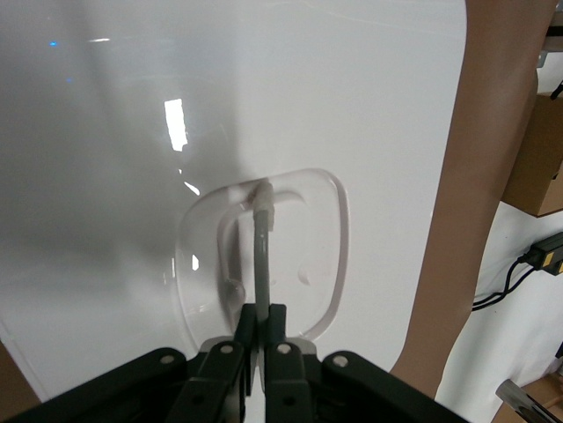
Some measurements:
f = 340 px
**Question:** Which is the more faraway one, the spot at pixel (316,261) or the spot at pixel (164,174)? Format: JSON
**Answer:** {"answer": "spot at pixel (316,261)"}

**Question:** Of the spot at pixel (444,271) and the spot at pixel (40,329), which is a longer way from the camera? Format: JSON
**Answer:** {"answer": "spot at pixel (444,271)"}

**Question:** What is the Euclidean distance between the handle located at (261,256) and the spot at pixel (246,171) (cm)? Format: JSON
**Answer:** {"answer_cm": 7.3}

**Question:** Determine the distance from the spot at pixel (500,375) to the spot at pixel (164,174). (Unit: cm) Format: JSON
**Answer:** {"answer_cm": 104.0}

**Question:** need distance the spot at pixel (316,261) to the spot at pixel (117,322)
(Unit: cm) Format: JSON
**Answer:** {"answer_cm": 16.3}

